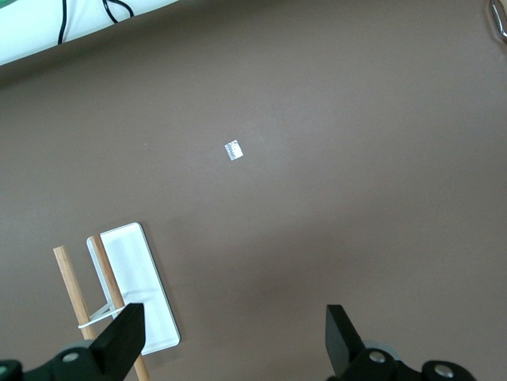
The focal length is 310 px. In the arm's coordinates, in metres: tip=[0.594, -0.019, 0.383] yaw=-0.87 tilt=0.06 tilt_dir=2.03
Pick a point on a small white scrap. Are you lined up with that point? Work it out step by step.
Small white scrap: pixel (233, 150)
Where the gripper would land: (263, 211)
Error right in the picture ≈ -0.053 m
Error up in the picture ≈ 0.111 m
Picture right, in the arm's axes = (cos(yaw), sin(yaw)) = (cos(-0.87), sin(-0.87)) = (0.645, -0.764)
Picture up, in the arm's axes = (-sin(yaw), cos(yaw)) = (0.764, 0.645)
Move = error right × picture right + error up × picture up = -0.053 × (0.645, -0.764) + 0.111 × (0.764, 0.645) = (0.051, 0.112) m
New position = tip + move = (0.594, -0.019) + (0.051, 0.112) = (0.645, 0.093) m
Distance to move = √(0.051² + 0.112²) = 0.123 m
Lined up (within 0.02 m)? 0.123 ≥ 0.02, so no
